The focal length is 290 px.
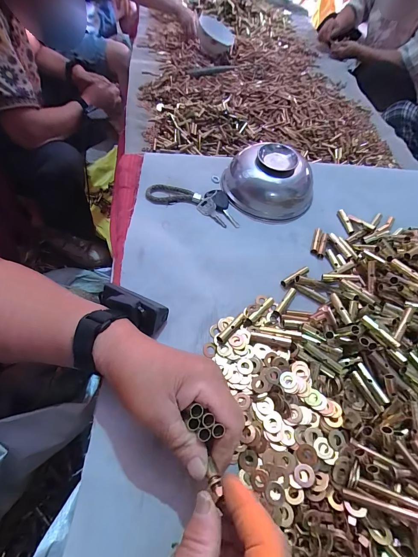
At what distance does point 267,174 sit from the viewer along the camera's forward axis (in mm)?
408

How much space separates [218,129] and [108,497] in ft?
2.74

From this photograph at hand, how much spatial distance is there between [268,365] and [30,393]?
27.9 cm

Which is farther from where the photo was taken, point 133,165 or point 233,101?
point 233,101

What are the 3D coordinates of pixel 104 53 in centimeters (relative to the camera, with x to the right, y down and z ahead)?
(-39.4, -85.0, 109.1)

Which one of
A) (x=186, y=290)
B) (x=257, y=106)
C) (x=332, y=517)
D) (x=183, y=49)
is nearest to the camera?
(x=332, y=517)

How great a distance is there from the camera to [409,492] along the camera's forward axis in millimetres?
230

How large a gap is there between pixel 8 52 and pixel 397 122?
4.137ft

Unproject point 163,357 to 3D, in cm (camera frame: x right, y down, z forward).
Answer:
(-3.6, 6.2, 22.8)

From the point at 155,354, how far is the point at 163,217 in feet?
0.72

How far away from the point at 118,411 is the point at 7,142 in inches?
26.83

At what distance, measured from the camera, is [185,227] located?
0.39m

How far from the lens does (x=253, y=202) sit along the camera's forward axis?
423 millimetres

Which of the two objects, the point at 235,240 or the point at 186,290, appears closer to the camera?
the point at 186,290

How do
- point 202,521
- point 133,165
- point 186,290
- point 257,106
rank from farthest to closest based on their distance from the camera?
point 257,106
point 133,165
point 186,290
point 202,521

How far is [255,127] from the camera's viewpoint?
32.98 inches

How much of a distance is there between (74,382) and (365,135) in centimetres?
110.2

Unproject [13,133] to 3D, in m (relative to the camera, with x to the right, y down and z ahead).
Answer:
(-0.447, -0.332, 0.662)

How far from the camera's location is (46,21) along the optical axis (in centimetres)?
88.7

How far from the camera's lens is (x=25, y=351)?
0.874 ft

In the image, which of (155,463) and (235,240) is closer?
(155,463)

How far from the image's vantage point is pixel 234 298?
0.35 metres

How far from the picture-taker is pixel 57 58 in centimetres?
86.6
